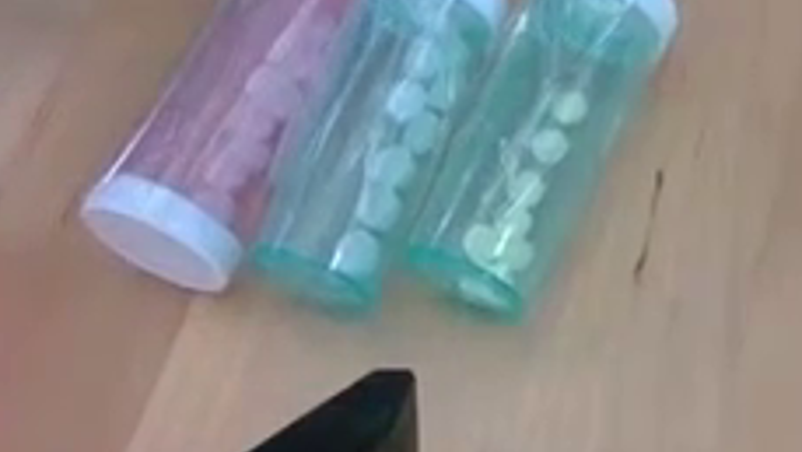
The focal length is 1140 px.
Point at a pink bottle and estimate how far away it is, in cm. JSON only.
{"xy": [176, 204], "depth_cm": 18.6}
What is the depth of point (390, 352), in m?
0.197
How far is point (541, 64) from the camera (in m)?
0.198
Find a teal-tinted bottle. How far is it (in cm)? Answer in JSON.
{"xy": [597, 22], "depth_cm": 19.7}
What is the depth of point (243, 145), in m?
0.194
